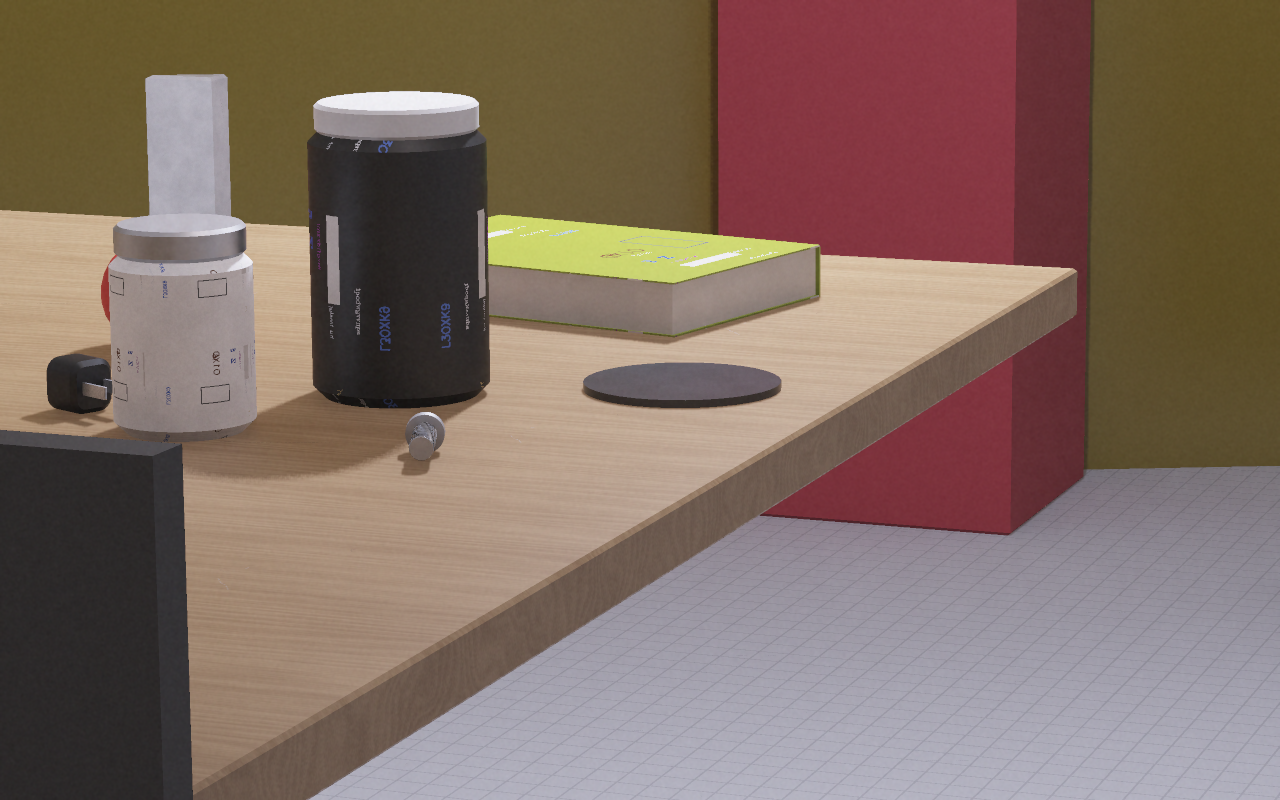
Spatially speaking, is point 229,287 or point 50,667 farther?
point 229,287

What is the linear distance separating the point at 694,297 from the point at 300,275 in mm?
304

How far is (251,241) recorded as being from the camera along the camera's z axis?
246.7 cm

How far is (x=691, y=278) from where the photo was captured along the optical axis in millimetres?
2135

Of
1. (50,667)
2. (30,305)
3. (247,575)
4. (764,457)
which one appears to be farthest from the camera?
(30,305)

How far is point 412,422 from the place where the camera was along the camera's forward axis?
183.1 cm

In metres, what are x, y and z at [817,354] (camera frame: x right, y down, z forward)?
(0.094, -0.024, 2.074)

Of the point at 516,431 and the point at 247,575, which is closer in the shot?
the point at 247,575

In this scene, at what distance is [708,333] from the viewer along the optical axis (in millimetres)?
2138

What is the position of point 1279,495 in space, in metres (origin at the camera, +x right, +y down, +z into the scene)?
(0.781, 0.117, 4.760)

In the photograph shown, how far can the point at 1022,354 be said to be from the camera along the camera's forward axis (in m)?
4.555

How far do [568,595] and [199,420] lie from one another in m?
0.312

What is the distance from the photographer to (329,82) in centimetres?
476.1

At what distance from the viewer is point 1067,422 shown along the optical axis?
4.767 meters

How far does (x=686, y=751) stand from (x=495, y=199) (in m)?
1.264

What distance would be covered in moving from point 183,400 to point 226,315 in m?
0.045

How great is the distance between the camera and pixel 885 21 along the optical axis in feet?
14.750

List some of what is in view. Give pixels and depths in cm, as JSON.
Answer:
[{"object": "bolt", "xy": [424, 435], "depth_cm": 180.1}, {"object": "coaster", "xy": [682, 385], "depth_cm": 197.2}]
